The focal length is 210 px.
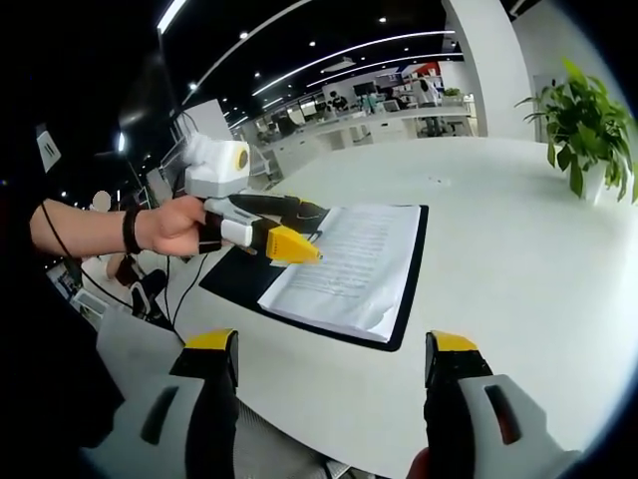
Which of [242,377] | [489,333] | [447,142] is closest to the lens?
[489,333]

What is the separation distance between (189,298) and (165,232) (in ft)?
0.991

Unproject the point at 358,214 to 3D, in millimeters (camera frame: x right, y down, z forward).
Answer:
(68, -65, 449)

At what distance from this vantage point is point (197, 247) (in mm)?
230

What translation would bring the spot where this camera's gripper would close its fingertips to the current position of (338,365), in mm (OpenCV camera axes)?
(9, 78, 87)

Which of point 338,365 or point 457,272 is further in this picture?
point 457,272

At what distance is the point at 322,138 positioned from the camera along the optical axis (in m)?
2.664

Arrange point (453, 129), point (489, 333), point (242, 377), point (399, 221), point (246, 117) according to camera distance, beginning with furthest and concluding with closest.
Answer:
point (246, 117) > point (453, 129) > point (399, 221) > point (242, 377) > point (489, 333)

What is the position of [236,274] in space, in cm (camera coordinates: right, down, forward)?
(-20.1, 6.9, 43.7)

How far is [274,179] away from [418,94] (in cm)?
342.5

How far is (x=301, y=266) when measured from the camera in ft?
1.210

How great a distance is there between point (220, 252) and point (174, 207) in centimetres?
39.0

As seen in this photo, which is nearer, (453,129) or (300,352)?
(300,352)

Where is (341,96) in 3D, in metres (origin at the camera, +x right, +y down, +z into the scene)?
(0.384, -3.900, 4.571)

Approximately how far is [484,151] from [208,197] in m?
0.874

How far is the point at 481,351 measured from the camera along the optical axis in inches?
6.23

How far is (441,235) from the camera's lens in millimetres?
326

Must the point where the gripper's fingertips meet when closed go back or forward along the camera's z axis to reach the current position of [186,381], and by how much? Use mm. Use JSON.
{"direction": "back", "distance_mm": 80}

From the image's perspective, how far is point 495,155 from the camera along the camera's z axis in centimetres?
52.4

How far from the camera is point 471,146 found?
648 millimetres

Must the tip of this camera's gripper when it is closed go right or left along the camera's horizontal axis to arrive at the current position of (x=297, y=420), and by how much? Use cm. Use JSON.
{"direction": "left", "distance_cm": 3.6}

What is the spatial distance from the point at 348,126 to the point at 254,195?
259.9 centimetres

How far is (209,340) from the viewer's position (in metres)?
0.072

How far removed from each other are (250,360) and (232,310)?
0.403 feet

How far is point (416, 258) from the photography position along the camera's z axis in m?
0.303

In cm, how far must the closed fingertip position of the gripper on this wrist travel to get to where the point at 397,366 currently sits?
11.8
